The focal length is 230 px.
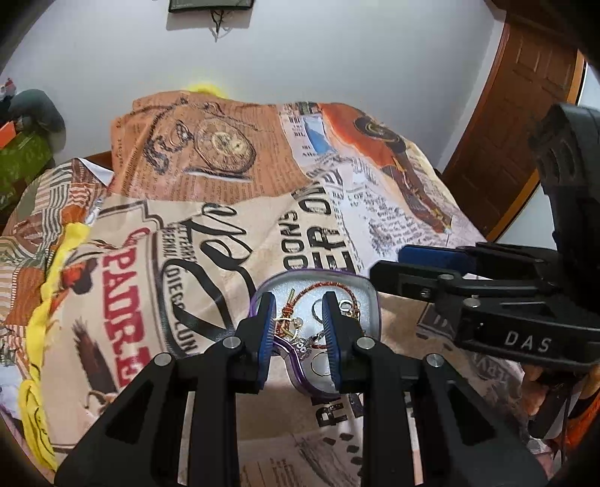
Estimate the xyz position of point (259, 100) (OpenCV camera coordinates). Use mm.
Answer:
(-226, -773, 1083)

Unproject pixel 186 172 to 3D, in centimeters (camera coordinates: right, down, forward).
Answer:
(-18.3, -11.1, 32.7)

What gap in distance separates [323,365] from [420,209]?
32.9 centimetres

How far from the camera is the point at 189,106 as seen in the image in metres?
0.35

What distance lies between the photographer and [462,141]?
5.082 ft

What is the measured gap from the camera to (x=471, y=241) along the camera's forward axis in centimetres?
29.8

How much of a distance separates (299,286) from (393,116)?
5.450ft

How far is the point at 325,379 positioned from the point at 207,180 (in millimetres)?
328

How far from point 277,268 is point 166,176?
253mm

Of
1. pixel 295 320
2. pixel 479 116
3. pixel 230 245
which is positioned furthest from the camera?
pixel 479 116

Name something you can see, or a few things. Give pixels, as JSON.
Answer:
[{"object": "wooden door", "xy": [525, 124]}]

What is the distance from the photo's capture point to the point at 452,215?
37.4 cm

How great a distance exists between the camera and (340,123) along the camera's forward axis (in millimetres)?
572

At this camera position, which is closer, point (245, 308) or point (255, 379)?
point (255, 379)

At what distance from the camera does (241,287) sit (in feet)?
0.59

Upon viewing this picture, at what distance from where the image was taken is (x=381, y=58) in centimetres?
101.2

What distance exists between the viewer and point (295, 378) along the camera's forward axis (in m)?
0.14

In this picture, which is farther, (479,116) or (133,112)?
(479,116)
